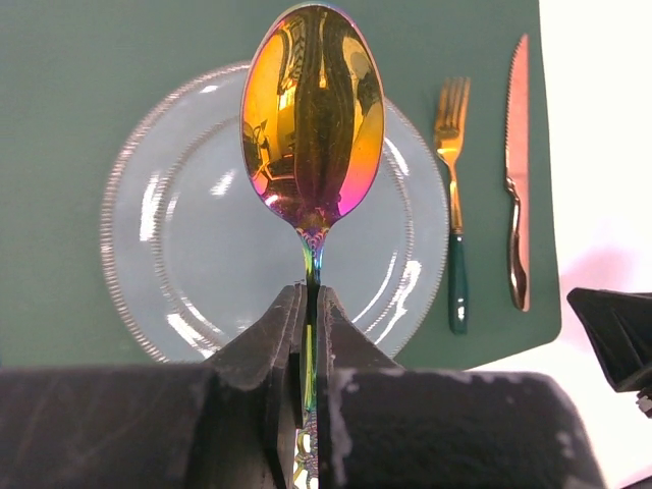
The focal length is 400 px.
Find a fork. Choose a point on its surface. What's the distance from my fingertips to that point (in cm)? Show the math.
Where the fingertips would meet: at (318, 291), depth ≈ 15.0 cm
Fork: at (453, 97), depth ≈ 29.1 cm
Forward = object depth - fingertip depth = 29.1 - 15.0 = 14.1 cm
Right of the fingertips ≈ 9.5 cm
Down from the fingertips ≈ -12.7 cm
Straight-line distance = √(forward² + right² + down²) = √(14.1² + 9.5² + (-12.7)²) = 21.2 cm
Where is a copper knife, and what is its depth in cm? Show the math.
Location: (517, 160)
Edges: (516, 46), (518, 308)
Apparent size = √((518 - 516)² + (308 - 46)²) = 262 px
True size ≈ 20.4 cm
Distance = focal length · true size / apparent size = 400 · 20.4 / 262 = 31.1 cm
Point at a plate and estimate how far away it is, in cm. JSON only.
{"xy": [198, 257], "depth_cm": 25.2}
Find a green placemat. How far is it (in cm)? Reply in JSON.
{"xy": [87, 66], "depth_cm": 22.8}
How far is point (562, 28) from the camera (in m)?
0.31
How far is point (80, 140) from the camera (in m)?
0.23
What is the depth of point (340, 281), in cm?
27.9
